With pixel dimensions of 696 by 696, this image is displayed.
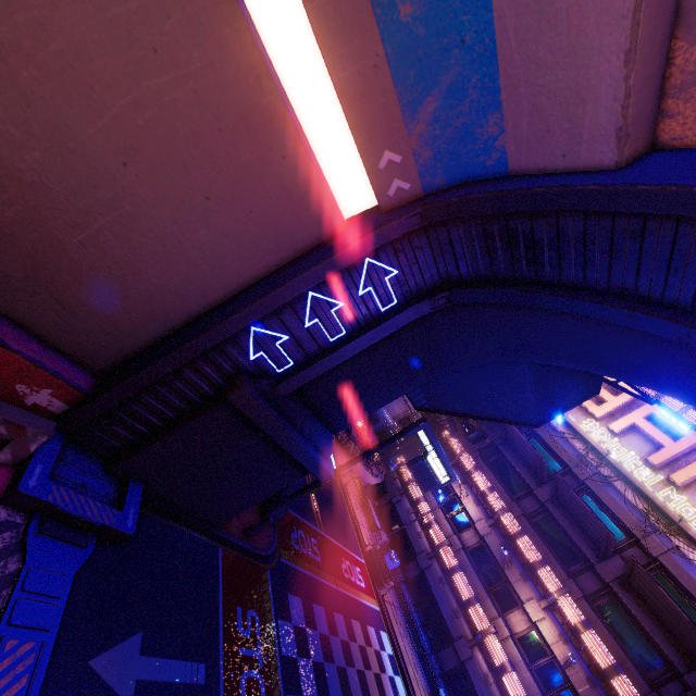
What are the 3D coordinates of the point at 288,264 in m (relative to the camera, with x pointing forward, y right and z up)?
(7.36, -1.25, 1.76)

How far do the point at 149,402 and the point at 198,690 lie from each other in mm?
6233

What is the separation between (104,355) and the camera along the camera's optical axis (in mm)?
7387

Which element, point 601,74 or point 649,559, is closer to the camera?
point 601,74

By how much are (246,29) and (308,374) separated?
20.4 feet

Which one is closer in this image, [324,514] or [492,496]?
[324,514]

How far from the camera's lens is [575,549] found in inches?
852

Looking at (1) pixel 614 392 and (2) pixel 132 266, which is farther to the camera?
(1) pixel 614 392

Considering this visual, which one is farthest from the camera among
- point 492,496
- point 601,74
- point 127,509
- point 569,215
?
point 492,496

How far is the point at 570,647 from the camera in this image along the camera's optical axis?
18.6m

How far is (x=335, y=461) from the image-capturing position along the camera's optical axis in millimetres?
27844

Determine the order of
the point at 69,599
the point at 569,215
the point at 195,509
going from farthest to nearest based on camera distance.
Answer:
the point at 195,509
the point at 69,599
the point at 569,215

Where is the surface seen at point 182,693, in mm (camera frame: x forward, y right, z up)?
(7105, -3386, -7050)

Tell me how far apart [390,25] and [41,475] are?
9524 mm

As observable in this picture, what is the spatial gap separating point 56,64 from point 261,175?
116 inches

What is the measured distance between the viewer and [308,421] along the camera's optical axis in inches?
369

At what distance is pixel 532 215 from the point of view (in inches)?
235

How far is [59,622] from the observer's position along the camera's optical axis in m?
5.80

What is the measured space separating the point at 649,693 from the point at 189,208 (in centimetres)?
2762

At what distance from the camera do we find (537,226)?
19.9 feet

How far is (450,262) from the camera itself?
300 inches

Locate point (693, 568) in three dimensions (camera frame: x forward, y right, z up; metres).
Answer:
(18.67, 18.53, -11.82)

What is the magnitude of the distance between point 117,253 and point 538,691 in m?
26.8
